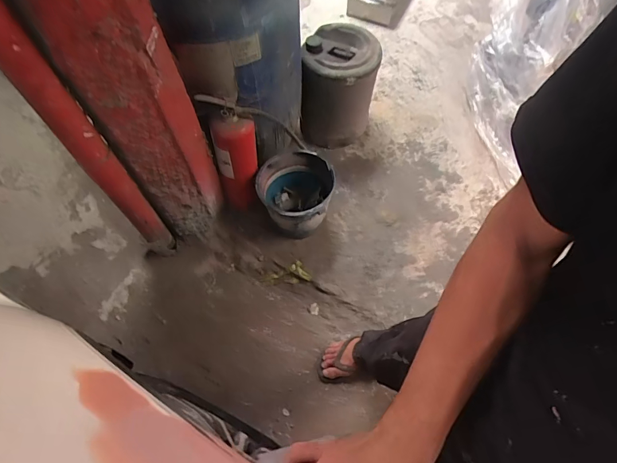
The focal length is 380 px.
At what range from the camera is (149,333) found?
1226 millimetres

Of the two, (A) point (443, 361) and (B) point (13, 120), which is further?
(B) point (13, 120)

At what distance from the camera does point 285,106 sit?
4.323ft

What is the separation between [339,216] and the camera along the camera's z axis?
1.433 meters

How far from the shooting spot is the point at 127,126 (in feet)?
2.868

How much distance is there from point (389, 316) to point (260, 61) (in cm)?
89.2

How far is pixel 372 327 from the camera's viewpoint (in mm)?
1296

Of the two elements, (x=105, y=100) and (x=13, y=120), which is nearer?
(x=105, y=100)

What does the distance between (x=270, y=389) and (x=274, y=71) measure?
3.182 feet

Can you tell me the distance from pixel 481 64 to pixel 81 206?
1.575 m

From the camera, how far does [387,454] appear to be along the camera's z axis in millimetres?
372

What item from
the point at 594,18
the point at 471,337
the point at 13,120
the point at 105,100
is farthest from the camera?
the point at 13,120

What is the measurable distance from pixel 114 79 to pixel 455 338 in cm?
76.8

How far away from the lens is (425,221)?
1.428 m

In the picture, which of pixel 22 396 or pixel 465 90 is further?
pixel 465 90

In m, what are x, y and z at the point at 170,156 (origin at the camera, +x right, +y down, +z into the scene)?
(-0.364, -0.197, 1.007)

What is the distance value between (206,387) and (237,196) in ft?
2.058

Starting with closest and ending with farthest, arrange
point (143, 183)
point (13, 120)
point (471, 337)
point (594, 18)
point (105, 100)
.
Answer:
1. point (471, 337)
2. point (105, 100)
3. point (143, 183)
4. point (594, 18)
5. point (13, 120)

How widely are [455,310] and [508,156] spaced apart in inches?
51.21

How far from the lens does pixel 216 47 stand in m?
0.903

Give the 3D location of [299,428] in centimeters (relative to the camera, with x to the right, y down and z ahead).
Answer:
(-2.9, 60.3, 117.3)

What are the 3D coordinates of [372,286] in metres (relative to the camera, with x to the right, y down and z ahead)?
(0.224, 0.192, 1.342)

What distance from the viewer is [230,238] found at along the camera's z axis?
1355 mm
